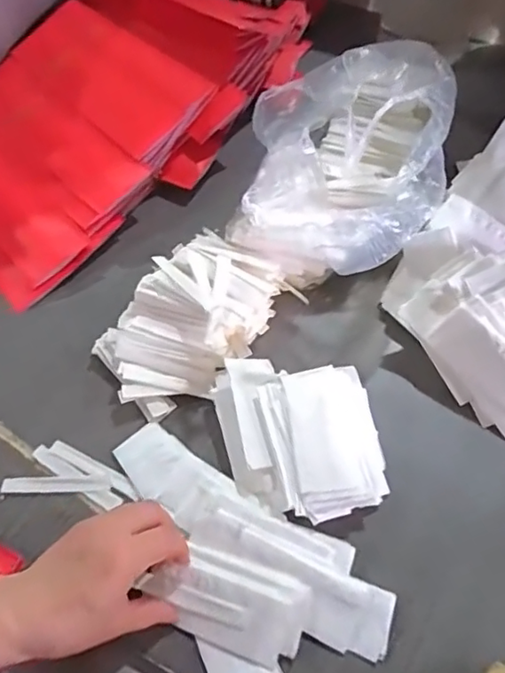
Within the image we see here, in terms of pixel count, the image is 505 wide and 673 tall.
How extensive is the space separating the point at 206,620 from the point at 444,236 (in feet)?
1.20

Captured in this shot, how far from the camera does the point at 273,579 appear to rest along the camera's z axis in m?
0.43

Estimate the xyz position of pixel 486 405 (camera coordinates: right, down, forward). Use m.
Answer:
(0.191, 0.055, 0.506)

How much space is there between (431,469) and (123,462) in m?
0.26

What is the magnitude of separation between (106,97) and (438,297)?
1.372 ft

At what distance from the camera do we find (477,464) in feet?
1.64

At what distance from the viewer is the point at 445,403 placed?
1.726 feet

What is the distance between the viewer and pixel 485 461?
0.50 meters

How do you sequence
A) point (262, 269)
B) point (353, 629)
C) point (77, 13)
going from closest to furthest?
point (353, 629), point (262, 269), point (77, 13)

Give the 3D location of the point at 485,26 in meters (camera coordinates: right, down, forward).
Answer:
(0.293, -0.400, 0.740)

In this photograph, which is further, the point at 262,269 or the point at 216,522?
the point at 262,269

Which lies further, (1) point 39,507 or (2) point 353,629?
(1) point 39,507

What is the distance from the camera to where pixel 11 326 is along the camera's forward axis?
1.856 feet

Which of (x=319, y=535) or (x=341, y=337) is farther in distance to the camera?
(x=341, y=337)

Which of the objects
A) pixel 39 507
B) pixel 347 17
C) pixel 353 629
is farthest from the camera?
pixel 347 17

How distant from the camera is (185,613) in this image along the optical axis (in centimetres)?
43.2

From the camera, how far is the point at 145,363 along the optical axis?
0.52 meters

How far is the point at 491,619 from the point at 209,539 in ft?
0.68

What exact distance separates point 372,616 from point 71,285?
40.0 cm

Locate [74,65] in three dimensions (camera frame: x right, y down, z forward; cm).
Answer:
(-21.8, -33.1, 66.0)

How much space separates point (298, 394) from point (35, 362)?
0.26 metres

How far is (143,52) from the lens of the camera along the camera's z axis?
0.63 metres

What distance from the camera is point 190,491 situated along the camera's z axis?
47.0 cm
